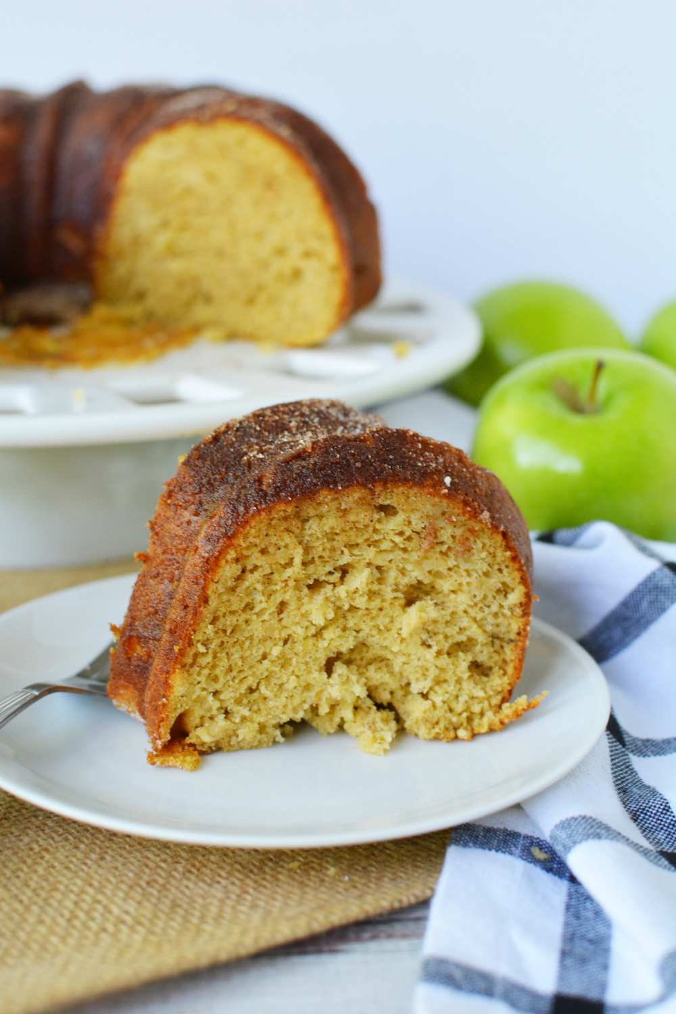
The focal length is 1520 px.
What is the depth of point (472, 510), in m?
0.344
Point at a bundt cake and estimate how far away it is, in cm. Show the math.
Position in the image: (324, 589)
Edge pixels: (117, 632), (528, 553)
Apparent size = sqrt((528 - 117)**2 + (632 - 553)**2) = 419 px
Physical size ~ 9.6 cm
Distance from the camera = focal length * physical size / apparent size = 1520 * 9.6 / 419 = 34.8 cm
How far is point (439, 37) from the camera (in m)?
0.744
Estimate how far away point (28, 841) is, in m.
0.324
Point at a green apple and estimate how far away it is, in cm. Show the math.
Position in the image: (531, 330)
Edge pixels: (446, 381), (596, 304)
Apparent size = sqrt((596 - 446)**2 + (381 - 304)**2) = 169 px
Physical size ~ 6.8 cm
Distance from the camera = focal length * physical size / apparent size = 1520 * 6.8 / 169 = 61.2 cm
